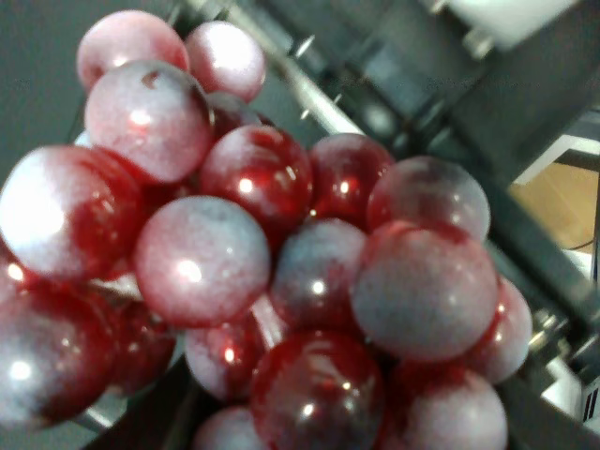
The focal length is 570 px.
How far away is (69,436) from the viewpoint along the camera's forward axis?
1.206 ft

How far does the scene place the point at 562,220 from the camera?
4.131 ft

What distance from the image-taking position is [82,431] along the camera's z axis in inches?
14.51
